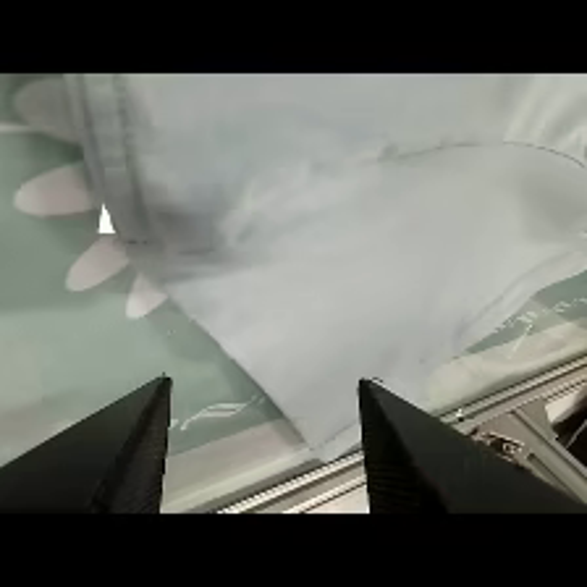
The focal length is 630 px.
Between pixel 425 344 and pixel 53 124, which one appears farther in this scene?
pixel 425 344

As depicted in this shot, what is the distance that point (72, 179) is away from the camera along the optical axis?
5.92 inches

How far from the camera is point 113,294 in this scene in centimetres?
18.2

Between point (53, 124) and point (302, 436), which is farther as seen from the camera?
point (302, 436)

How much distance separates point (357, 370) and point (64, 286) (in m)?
0.17

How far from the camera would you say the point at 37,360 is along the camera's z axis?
183mm

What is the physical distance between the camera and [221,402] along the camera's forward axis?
255 millimetres

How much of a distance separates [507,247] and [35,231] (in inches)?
9.14

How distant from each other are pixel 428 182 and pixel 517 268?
0.12 meters

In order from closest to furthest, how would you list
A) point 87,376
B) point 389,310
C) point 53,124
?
point 53,124, point 87,376, point 389,310

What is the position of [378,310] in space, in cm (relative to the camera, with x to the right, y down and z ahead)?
(4.6, 0.3, 27.8)

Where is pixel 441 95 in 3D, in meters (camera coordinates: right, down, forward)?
(0.055, -0.068, 0.205)

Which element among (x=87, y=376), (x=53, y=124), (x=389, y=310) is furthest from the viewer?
(x=389, y=310)

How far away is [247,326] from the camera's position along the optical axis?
230mm

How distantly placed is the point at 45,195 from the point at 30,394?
7.0cm

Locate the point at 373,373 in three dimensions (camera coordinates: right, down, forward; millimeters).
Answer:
(50, 35, 315)

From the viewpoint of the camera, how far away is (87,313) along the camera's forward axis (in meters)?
0.18

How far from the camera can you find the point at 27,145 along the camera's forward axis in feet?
0.46

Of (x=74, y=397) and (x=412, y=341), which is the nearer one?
(x=74, y=397)

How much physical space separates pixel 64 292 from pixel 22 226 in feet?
0.08

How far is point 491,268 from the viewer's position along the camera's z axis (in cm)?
31.4

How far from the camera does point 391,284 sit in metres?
0.27

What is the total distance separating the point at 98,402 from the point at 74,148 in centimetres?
9.5
